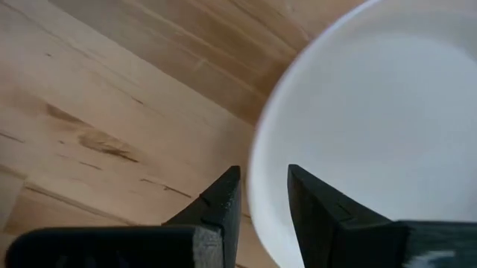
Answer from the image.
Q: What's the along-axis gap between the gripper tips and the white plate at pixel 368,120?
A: 3.4 centimeters
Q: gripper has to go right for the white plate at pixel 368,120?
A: yep
